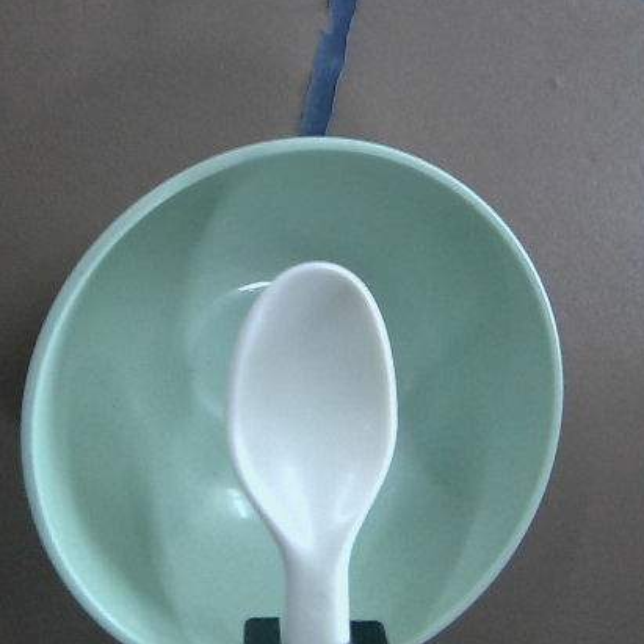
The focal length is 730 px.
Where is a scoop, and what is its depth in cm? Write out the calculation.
Pixel: (314, 378)
Endpoints: (231, 453), (392, 453)
Apparent size = 392 − 231 = 161 px
True size ≈ 3.3 cm
Depth = focal length × true size ÷ apparent size = 730 × 3.3 ÷ 161 = 15.0 cm
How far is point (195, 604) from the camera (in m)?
0.192
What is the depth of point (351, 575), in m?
0.208
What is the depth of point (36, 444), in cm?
16.0
